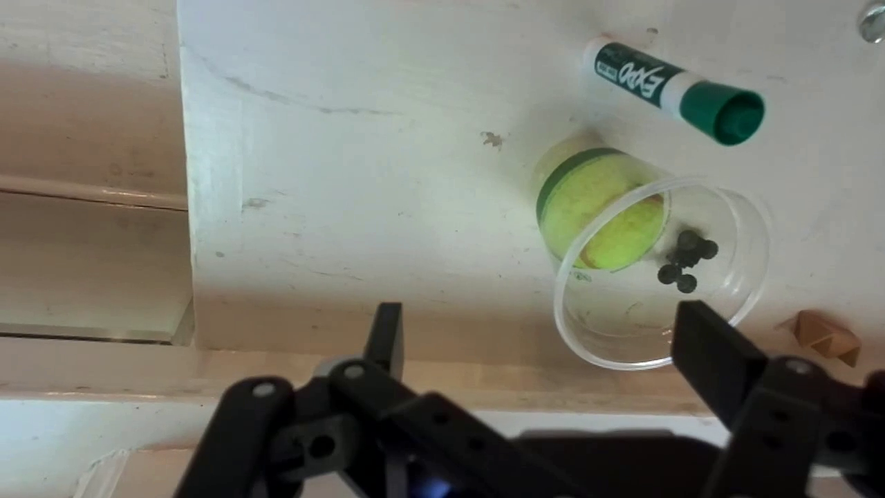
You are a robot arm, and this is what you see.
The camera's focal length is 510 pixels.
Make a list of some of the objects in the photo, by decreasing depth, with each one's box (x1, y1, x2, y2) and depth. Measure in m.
1. brown faceted object: [793, 310, 861, 367], 0.377 m
2. small black plastic part: [676, 274, 697, 294], 0.334 m
3. small black plastic part: [658, 264, 682, 285], 0.333 m
4. small black plastic part: [698, 240, 719, 259], 0.329 m
5. small black plastic part: [677, 230, 704, 252], 0.326 m
6. clear plastic cup: [535, 136, 770, 370], 0.242 m
7. yellow-green ball: [539, 154, 665, 270], 0.236 m
8. green expo marker: [583, 36, 764, 145], 0.163 m

